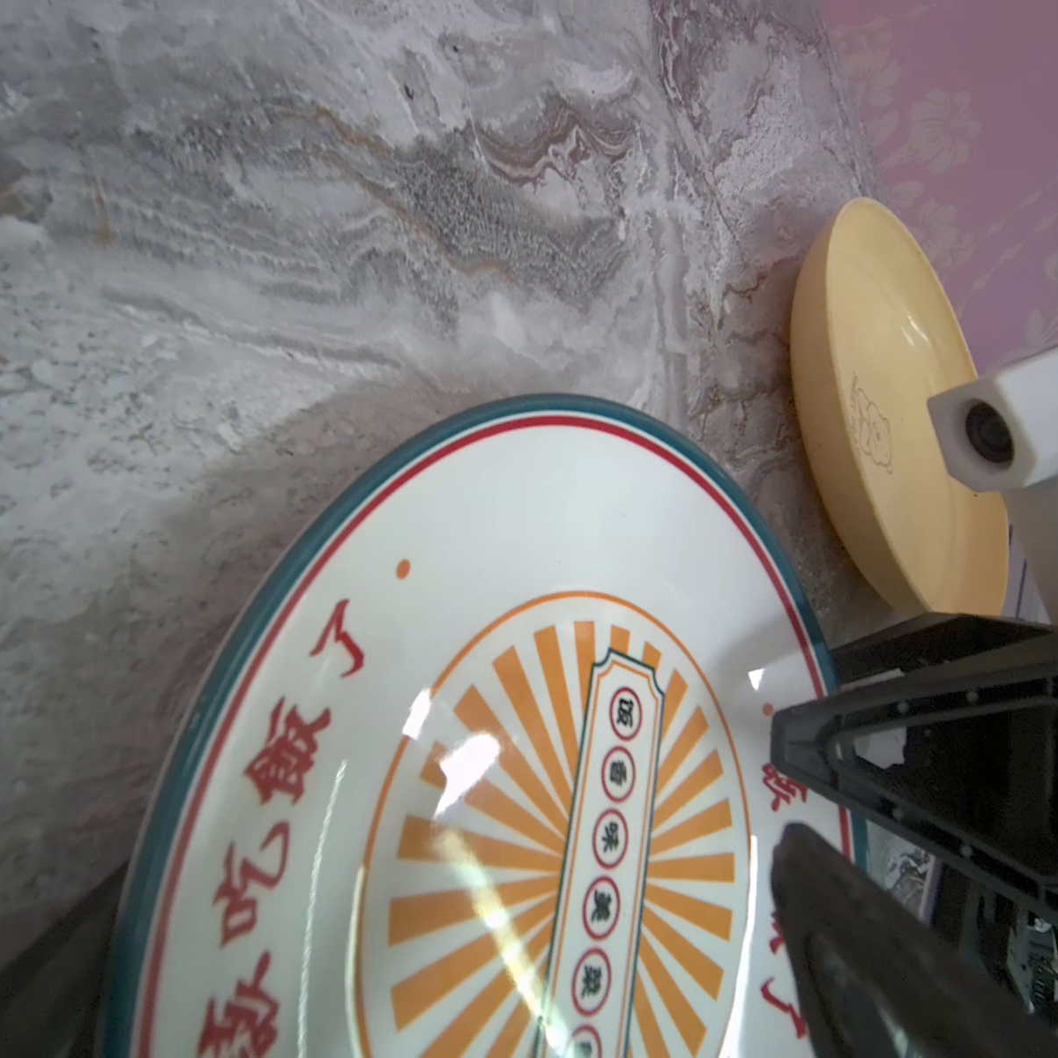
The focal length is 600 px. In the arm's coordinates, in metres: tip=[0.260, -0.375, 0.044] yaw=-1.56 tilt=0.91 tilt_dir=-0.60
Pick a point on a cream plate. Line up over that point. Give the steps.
Cream plate: pixel (471, 809)
Spot straight below the gripper: (406, 832)
Offset right in the picture ≈ 0.017 m
Offset up in the picture ≈ 0.002 m
Picture right, in the arm's axes = (cos(yaw), sin(yaw)) = (cos(-1.56), sin(-1.56)) = (0.011, -1.000)
Picture up, in the arm's axes = (-sin(yaw), cos(yaw)) = (1.000, 0.011)
Move = offset right × picture right + offset up × picture up = 0.017 × (0.011, -1.000) + 0.002 × (1.000, 0.011) = (0.002, -0.017) m
Target = tip + move = (0.260, -0.375) + (0.002, -0.017) = (0.262, -0.392) m
Length of the move = √(0.002² + (-0.017)²) = 0.017 m
Lined up to begin with (within 0.02 m)? 0.017 < 0.02, so yes
